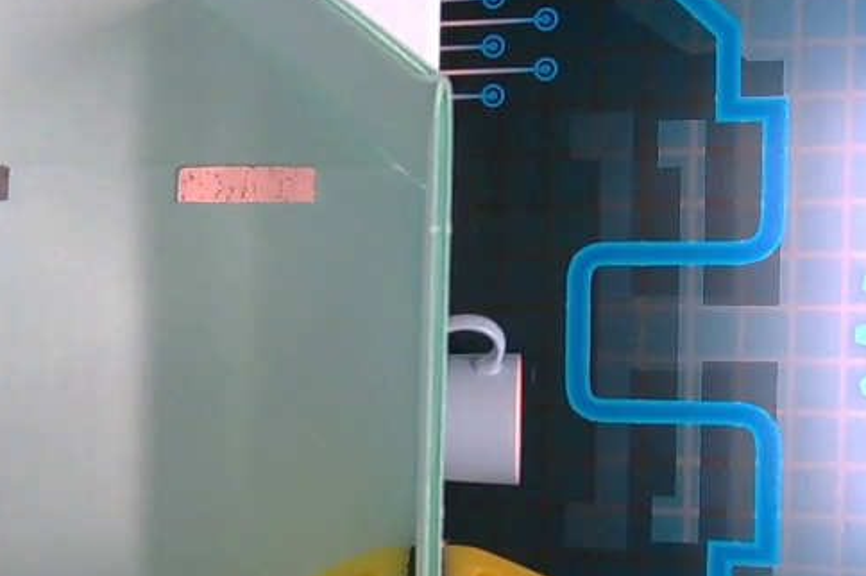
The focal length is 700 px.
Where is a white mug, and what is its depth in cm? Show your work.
Pixel: (485, 381)
Edges: (481, 482), (486, 317)
Apparent size = sqrt((486 - 481)^2 + (482 - 317)^2) = 165 px
True size ≈ 10.1 cm
Distance = focal length * true size / apparent size = 700 * 10.1 / 165 = 42.8 cm
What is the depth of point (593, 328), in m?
0.52
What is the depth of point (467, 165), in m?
0.53
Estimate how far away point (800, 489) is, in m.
0.50
